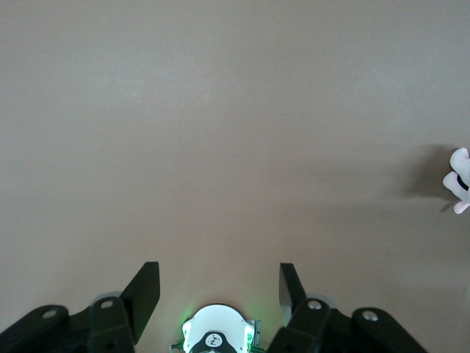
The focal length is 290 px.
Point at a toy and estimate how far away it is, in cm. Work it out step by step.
Pixel: (456, 180)
Opposite edges: (456, 150), (456, 213)
Apparent span = 213 − 150 = 63 px
Physical span ≈ 13.8 cm
Distance from the camera = focal length × physical span ÷ apparent span = 290 × 13.8 ÷ 63 = 63.5 cm
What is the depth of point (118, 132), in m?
0.639
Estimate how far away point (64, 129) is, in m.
0.645
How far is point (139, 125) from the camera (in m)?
0.633
